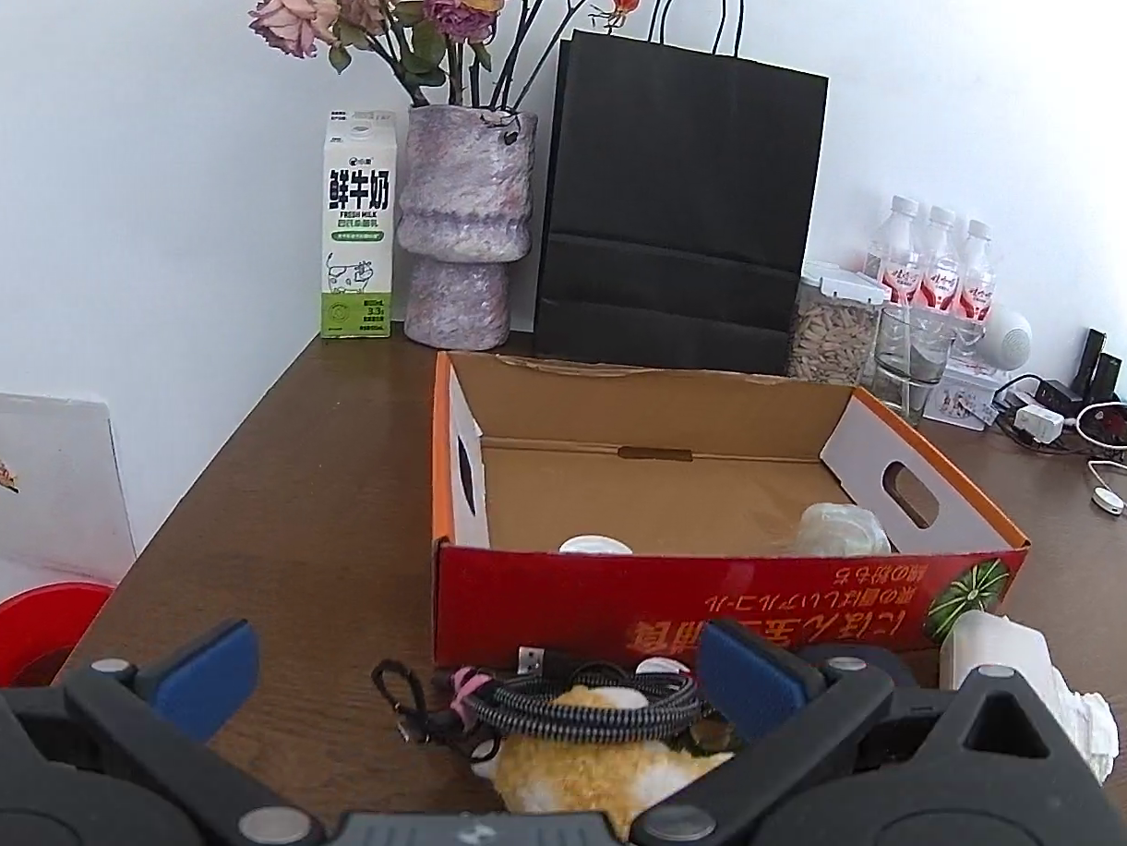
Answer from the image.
* **depth of the crumpled plastic wrap near (841, 531):** 32.7 cm
* **depth of the black paper bag near (679, 206):** 60.6 cm
* **depth of the red bin near (24, 631):** 91.2 cm
* **depth of the milk carton near (358, 229):** 65.1 cm
